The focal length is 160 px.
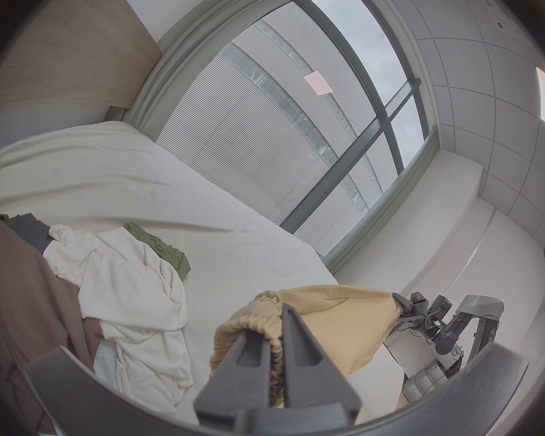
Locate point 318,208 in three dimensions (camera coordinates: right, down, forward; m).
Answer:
(0.473, -0.100, 1.565)

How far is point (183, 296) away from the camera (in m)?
0.250

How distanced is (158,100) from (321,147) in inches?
51.42

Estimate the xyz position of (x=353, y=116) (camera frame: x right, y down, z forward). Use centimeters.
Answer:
(79.0, -100.2, 128.6)

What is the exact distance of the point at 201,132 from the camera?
0.966 m

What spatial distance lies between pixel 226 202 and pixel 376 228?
189.6cm

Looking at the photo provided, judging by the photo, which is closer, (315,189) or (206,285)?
(206,285)

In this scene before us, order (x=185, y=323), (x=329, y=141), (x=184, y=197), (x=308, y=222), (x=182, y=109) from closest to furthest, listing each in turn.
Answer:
(x=185, y=323), (x=184, y=197), (x=182, y=109), (x=329, y=141), (x=308, y=222)

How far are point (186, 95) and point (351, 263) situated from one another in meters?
2.496

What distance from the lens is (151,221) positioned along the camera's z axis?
34.6 centimetres

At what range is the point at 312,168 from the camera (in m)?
1.436

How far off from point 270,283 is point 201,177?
2.541 feet

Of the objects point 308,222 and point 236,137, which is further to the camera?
point 308,222

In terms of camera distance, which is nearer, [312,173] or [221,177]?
[221,177]

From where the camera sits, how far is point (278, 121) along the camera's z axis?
112.3 centimetres

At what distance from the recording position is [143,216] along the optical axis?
0.334m

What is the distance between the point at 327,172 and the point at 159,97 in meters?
1.492

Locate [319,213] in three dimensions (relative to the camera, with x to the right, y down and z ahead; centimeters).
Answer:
(48.7, -4.8, 159.9)

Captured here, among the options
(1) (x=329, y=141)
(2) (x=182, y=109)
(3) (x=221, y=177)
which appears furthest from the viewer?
(1) (x=329, y=141)

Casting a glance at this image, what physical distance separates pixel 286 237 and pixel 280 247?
1.064 feet

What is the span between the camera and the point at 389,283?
5.096ft

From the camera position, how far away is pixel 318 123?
122.9 cm

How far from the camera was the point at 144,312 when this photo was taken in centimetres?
15.5
